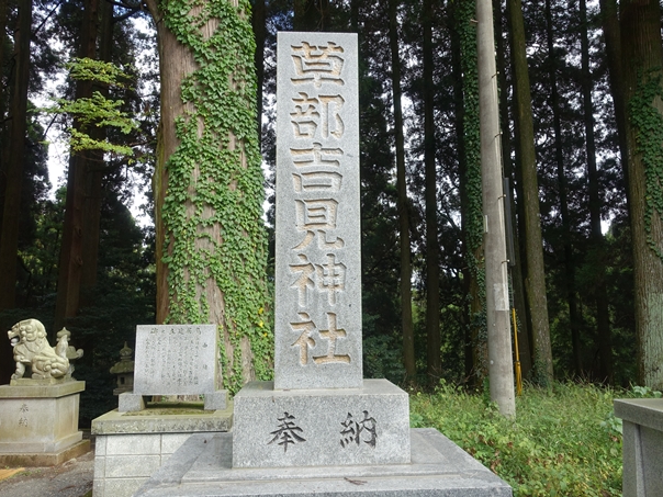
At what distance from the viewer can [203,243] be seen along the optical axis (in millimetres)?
6809

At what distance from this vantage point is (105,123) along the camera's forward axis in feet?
29.5

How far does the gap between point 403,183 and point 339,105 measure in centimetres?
1186

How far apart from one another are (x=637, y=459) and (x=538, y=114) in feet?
57.7

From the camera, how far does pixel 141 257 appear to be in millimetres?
18736

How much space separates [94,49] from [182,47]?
25.2 feet

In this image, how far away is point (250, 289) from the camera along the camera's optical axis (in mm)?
7094

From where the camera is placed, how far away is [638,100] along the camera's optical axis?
944cm

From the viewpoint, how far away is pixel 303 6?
12.0 m

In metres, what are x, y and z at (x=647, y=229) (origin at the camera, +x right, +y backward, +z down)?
(5.62, -9.15, -0.33)

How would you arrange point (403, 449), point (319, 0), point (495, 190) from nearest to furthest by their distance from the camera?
point (403, 449)
point (495, 190)
point (319, 0)

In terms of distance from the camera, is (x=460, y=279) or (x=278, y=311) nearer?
(x=278, y=311)

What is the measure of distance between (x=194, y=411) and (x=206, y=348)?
2.21 feet

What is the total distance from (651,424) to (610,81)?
13.9 metres

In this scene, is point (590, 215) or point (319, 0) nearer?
point (319, 0)

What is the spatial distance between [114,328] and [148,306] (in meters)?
1.00

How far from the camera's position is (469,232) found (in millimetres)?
11403

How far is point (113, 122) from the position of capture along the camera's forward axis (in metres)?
8.87

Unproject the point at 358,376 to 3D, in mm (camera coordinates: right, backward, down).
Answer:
(179, -3407, 855)

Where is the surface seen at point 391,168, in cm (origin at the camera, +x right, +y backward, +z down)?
(220, -1889, -295)

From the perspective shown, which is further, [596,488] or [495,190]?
[495,190]

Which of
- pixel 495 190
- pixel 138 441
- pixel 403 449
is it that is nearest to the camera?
pixel 403 449

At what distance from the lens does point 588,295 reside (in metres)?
16.3
